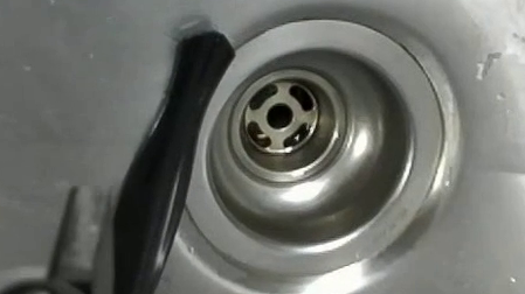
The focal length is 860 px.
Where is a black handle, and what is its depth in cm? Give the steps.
Location: (153, 191)
Edges: (131, 163), (187, 182)
Span in pixels = √((187 - 131)² + (182 - 163)²) = 59 px
Real span ≈ 2.4 cm
Distance from the camera = focal length · real span / span in pixels = 860 · 2.4 / 59 = 35.0 cm
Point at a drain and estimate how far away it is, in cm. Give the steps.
Location: (325, 153)
Edges: (297, 289), (354, 23)
Span in pixels = √((354 - 297)² + (289 - 23)²) = 272 px
Real span ≈ 11.8 cm
Distance from the camera = focal length · real span / span in pixels = 860 · 11.8 / 272 = 37.3 cm
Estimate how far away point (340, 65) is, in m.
0.350
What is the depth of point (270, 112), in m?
0.354
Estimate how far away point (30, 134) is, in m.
0.328
